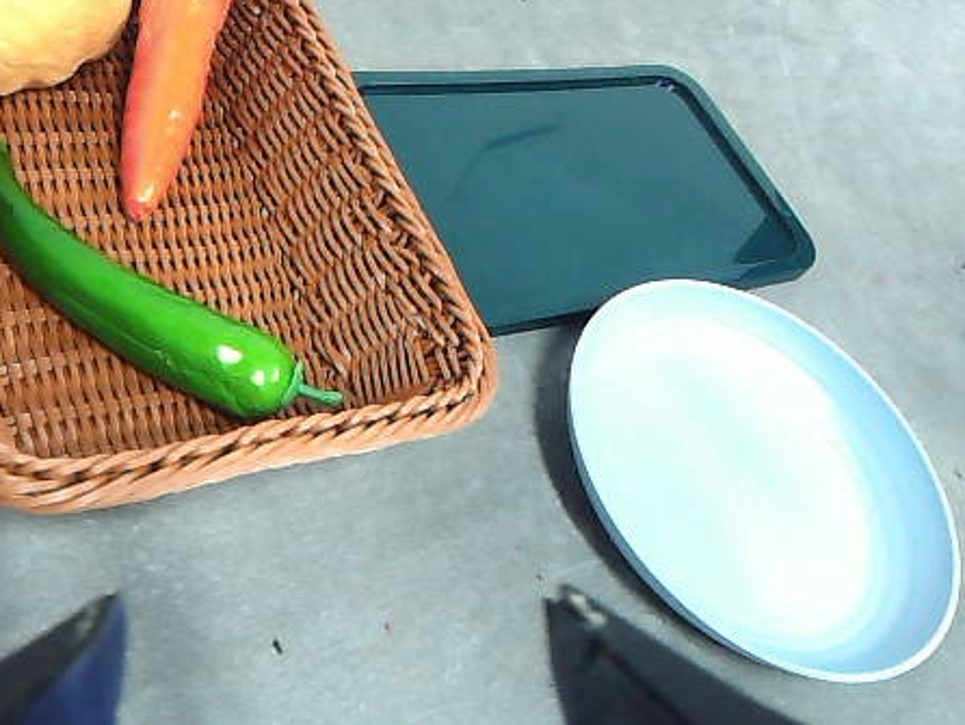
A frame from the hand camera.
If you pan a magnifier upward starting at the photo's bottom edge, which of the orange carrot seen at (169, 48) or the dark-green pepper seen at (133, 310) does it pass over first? the dark-green pepper
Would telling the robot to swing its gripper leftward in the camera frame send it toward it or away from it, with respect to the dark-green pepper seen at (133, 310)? toward it
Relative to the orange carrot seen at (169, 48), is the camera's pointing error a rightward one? yes
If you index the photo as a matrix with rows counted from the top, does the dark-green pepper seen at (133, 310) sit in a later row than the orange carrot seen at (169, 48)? yes
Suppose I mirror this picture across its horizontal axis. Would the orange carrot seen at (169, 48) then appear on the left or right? left
